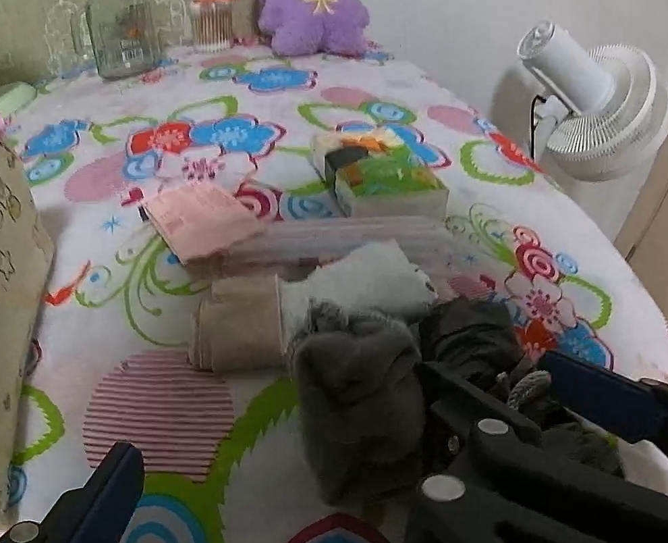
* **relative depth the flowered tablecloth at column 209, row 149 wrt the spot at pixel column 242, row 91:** -9 centimeters
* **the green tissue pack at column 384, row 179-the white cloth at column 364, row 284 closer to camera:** the white cloth
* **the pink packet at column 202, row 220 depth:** 18 centimeters
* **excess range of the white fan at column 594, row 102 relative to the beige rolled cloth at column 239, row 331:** 40 centimeters
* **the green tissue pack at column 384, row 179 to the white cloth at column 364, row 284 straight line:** 7 centimeters
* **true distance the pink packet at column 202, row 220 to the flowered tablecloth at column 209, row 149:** 11 centimeters
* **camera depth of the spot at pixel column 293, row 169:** 25 centimeters
